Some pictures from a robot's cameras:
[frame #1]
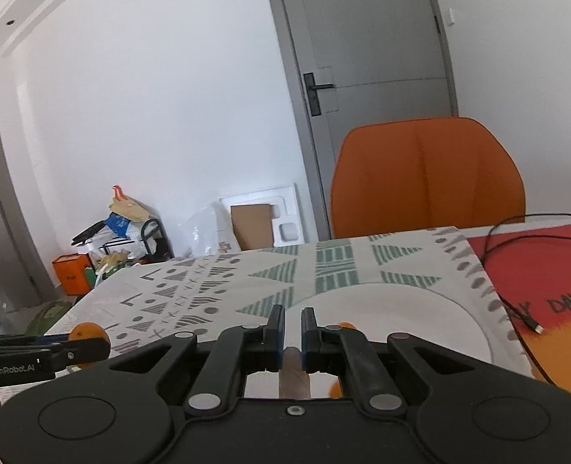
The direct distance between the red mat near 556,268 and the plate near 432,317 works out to 0.23 metres.
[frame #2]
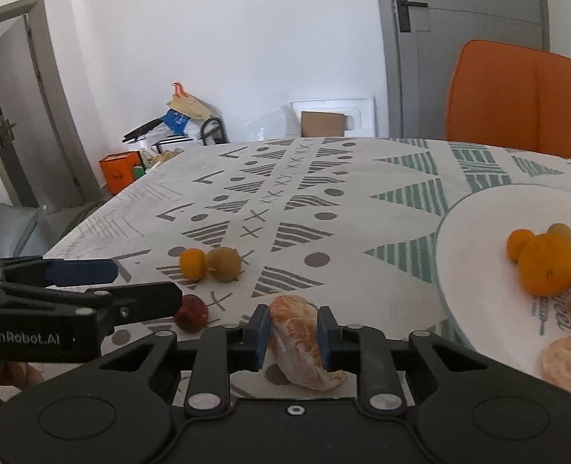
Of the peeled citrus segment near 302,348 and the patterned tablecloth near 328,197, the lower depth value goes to the peeled citrus segment.
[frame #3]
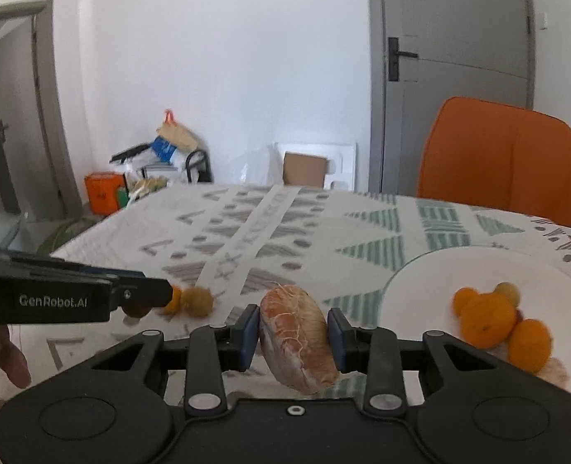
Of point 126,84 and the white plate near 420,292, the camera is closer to the white plate near 420,292.
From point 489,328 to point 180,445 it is 0.20 metres.
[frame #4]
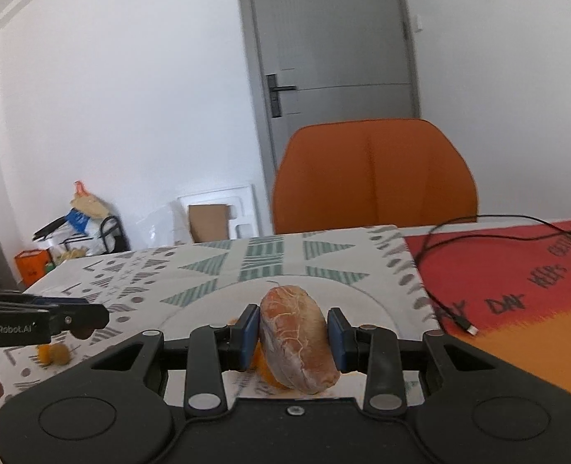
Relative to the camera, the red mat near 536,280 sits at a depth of 0.28 metres.
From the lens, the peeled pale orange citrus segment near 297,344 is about 0.11 metres away.
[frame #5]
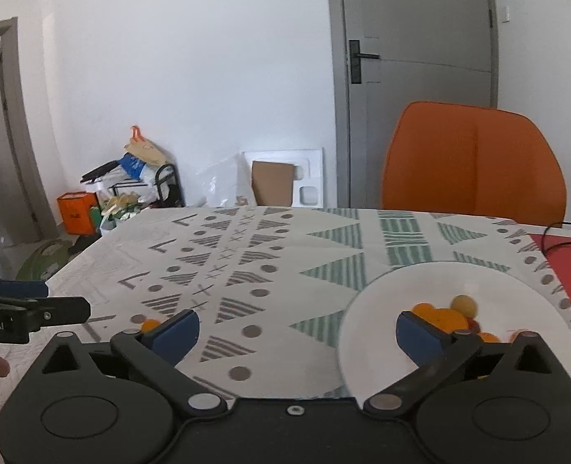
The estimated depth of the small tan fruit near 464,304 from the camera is 0.23 metres.
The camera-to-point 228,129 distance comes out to 1.67 metres.
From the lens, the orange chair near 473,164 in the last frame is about 0.62 metres away.
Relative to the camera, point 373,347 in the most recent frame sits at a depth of 0.22 metres.
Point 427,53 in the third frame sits 1.21 metres from the camera.
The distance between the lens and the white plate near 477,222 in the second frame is 0.19 metres.
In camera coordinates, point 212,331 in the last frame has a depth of 0.28 metres.
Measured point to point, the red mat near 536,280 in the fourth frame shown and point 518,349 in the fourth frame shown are 0.13 metres apart.
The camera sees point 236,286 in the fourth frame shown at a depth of 0.31 metres.
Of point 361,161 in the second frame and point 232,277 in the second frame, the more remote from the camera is point 361,161 in the second frame.
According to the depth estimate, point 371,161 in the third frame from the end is 1.57 metres from the camera.
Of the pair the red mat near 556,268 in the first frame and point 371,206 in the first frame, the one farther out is point 371,206 in the first frame.
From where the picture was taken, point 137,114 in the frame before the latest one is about 1.57 metres away.
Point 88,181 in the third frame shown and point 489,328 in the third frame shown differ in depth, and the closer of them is point 489,328 in the third frame shown.
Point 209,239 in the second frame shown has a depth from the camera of 0.27 metres.
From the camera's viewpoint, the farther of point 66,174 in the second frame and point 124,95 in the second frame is point 66,174 in the second frame.
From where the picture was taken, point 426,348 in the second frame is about 0.08 metres away.
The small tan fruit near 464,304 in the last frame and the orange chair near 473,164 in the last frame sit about 0.53 metres from each other.
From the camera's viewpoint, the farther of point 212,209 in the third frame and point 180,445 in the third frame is point 212,209 in the third frame.
